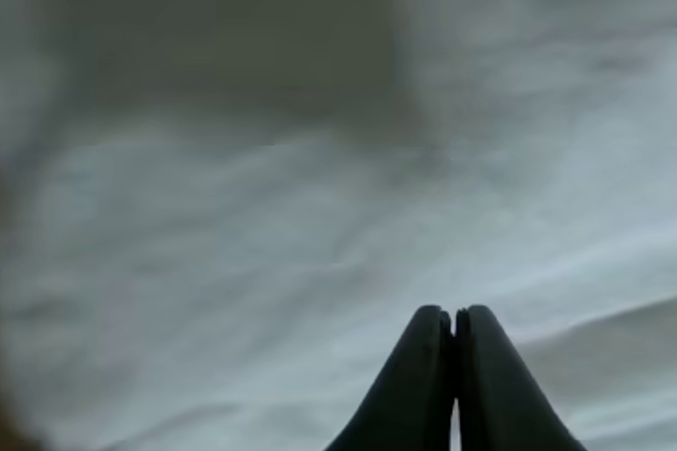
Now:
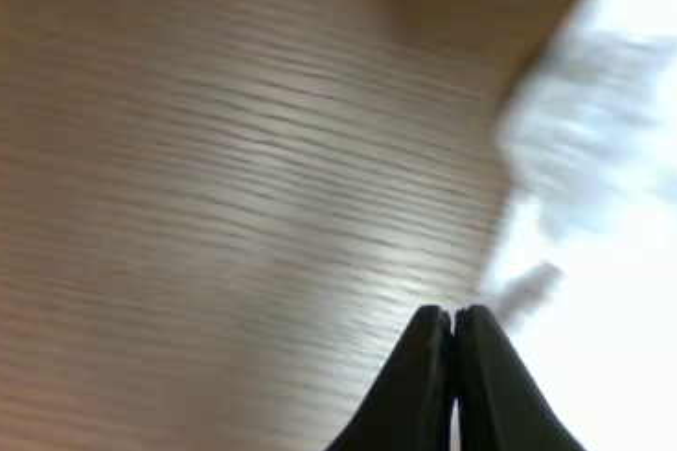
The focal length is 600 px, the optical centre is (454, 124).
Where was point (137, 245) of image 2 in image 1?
out of view
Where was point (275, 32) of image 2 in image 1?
out of view
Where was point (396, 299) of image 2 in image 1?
out of view
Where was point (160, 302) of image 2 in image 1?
out of view
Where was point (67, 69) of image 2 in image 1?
out of view
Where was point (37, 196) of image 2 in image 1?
out of view
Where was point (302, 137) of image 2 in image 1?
out of view
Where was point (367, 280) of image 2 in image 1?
out of view
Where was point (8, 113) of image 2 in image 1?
out of view
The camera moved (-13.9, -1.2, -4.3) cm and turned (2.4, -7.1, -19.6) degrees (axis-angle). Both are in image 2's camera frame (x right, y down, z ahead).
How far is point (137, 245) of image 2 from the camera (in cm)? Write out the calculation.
Match in image 1: out of view, so can't triangulate
Depth ≈ 17.2 cm
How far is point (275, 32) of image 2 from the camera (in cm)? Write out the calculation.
Match in image 1: out of view, so can't triangulate
Depth ≈ 15.3 cm
